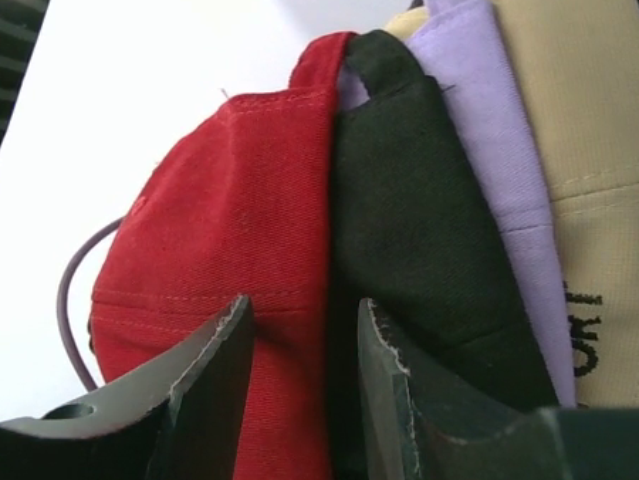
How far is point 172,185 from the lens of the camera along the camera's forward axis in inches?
7.58

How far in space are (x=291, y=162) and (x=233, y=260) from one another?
0.034m

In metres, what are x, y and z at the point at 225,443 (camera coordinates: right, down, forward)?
(-0.018, 0.040, 0.108)

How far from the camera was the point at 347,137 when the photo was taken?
0.162 meters

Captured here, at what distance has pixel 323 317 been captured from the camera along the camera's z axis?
0.155m

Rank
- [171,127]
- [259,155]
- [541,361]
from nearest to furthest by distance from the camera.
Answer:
[541,361]
[259,155]
[171,127]

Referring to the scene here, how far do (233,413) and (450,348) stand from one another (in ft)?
0.184

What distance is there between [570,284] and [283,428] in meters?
0.088

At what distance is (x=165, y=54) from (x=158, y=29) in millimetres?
37

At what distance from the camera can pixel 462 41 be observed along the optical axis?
0.157 meters

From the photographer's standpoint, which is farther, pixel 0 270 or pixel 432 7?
pixel 0 270

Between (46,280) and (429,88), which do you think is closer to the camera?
(429,88)

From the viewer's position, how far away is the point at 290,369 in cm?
15.8

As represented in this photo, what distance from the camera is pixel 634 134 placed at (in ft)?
0.445

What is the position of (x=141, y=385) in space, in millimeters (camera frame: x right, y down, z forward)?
(-28, 23, 87)

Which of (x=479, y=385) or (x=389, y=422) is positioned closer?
(x=389, y=422)

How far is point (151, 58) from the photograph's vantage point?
81.4 centimetres

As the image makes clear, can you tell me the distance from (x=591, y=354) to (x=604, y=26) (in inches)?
3.36

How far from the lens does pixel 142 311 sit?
0.593ft

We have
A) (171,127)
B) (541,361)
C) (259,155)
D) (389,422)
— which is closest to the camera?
(389,422)

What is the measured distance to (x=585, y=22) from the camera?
0.144 metres

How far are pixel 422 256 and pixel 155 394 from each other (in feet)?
0.269

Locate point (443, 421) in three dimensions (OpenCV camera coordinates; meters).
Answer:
(0.016, 0.023, 0.070)
